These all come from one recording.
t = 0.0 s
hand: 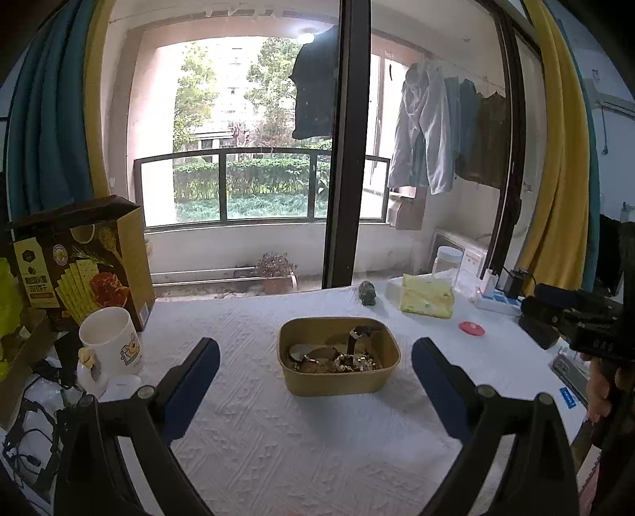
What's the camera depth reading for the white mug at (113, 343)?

0.239 meters

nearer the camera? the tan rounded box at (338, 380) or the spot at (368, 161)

the tan rounded box at (338, 380)

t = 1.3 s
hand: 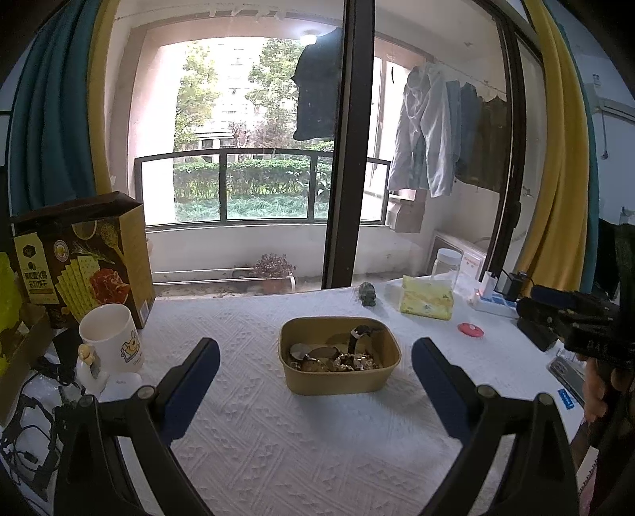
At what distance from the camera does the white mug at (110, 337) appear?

0.235 meters

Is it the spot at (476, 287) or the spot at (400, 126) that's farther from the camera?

the spot at (400, 126)

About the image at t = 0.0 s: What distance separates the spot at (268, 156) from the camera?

1.810 meters

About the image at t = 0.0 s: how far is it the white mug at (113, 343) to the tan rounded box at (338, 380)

0.310 meters

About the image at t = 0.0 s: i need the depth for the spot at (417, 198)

2.124 meters

